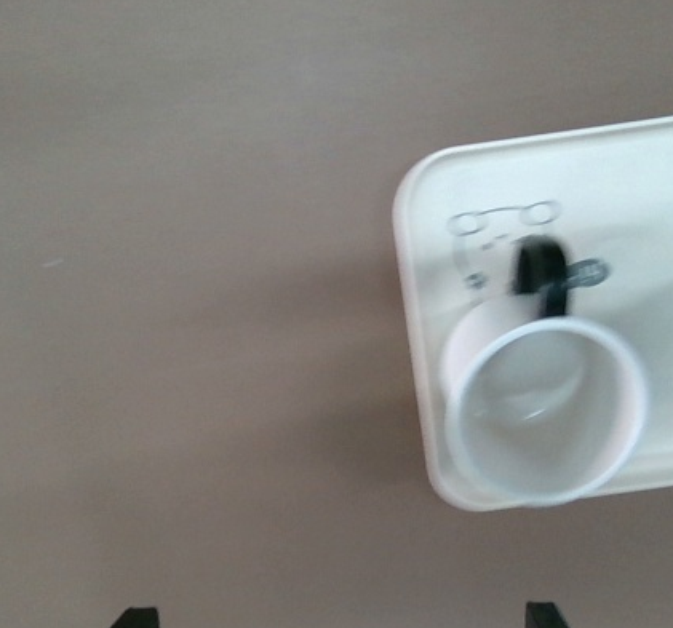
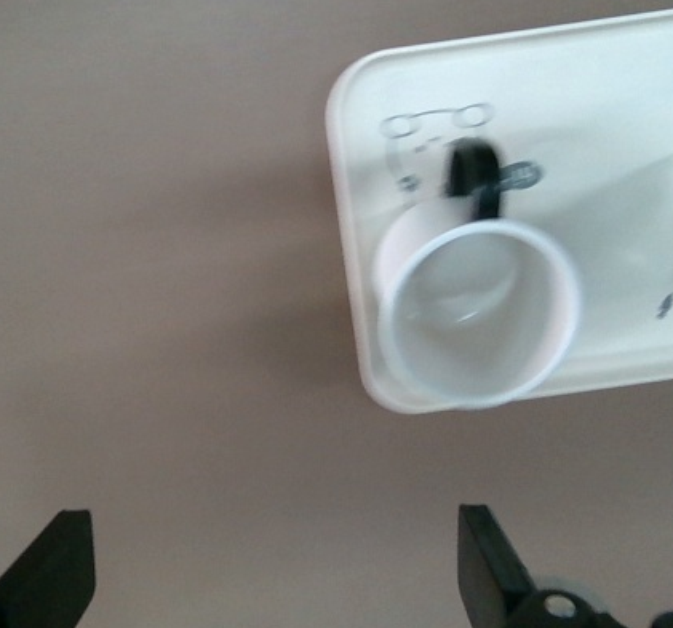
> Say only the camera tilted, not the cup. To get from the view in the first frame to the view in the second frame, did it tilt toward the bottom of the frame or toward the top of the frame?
toward the bottom of the frame
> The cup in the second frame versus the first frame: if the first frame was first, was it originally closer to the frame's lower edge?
yes
